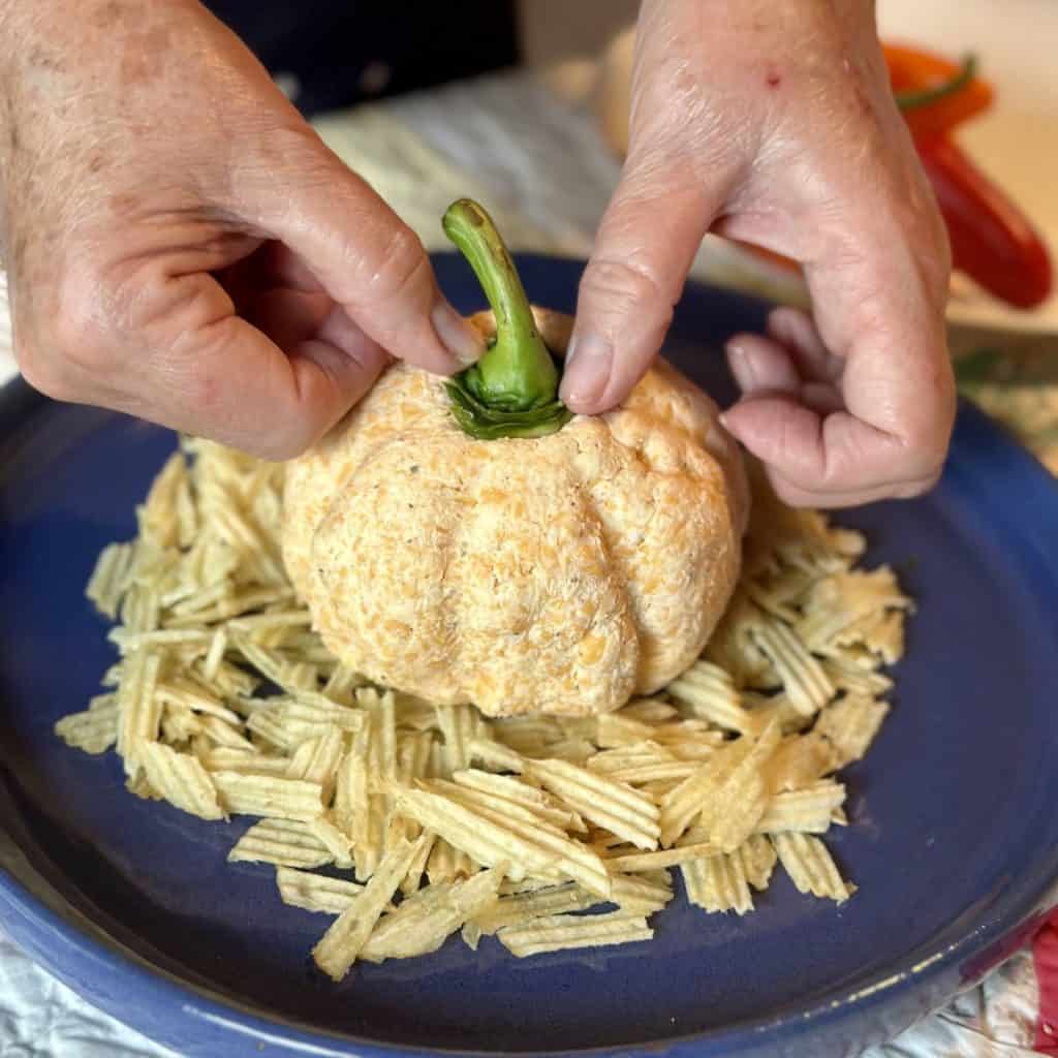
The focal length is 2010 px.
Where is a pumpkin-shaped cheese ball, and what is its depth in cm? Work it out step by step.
Position in the image: (519, 541)
Edge pixels: (283, 548), (741, 535)
Size in pixels = √((741 - 283)² + (548 - 535)²) = 458 px
True size ≈ 10.9 cm
Distance = focal length · true size / size in pixels = 2010 · 10.9 / 458 = 47.8 cm
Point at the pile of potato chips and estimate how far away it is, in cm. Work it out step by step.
Position in the image: (463, 772)
Edge pixels: (62, 720), (856, 758)
Size in pixels = √((856 - 62)² + (758 - 720)²) = 795 px
True size ≈ 19.5 cm
Distance = focal length · true size / size in pixels = 2010 · 19.5 / 795 = 49.3 cm
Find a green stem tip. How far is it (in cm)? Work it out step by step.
Position in the image: (512, 349)
Edge pixels: (474, 204), (521, 436)
Size in pixels = √((521 - 474)² + (436 - 204)²) = 237 px
True size ≈ 5.6 cm
Distance = focal length · true size / size in pixels = 2010 · 5.6 / 237 = 47.5 cm
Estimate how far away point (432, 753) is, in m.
0.50
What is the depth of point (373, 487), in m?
0.47
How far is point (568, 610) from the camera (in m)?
0.47
